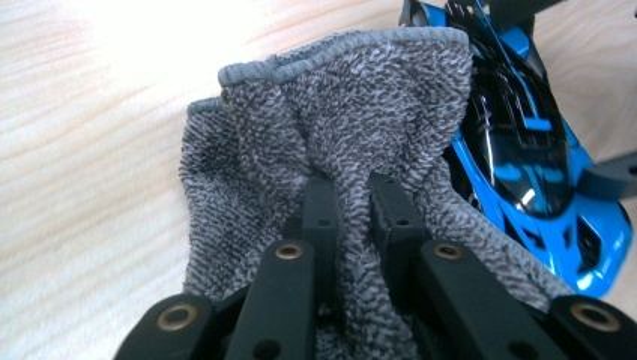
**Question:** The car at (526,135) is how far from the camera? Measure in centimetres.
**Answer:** 11.8 cm

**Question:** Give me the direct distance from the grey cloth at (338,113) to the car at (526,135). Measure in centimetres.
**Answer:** 7.4 cm

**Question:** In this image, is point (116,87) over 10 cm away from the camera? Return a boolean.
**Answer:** true

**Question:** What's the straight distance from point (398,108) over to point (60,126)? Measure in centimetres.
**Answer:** 12.5 cm

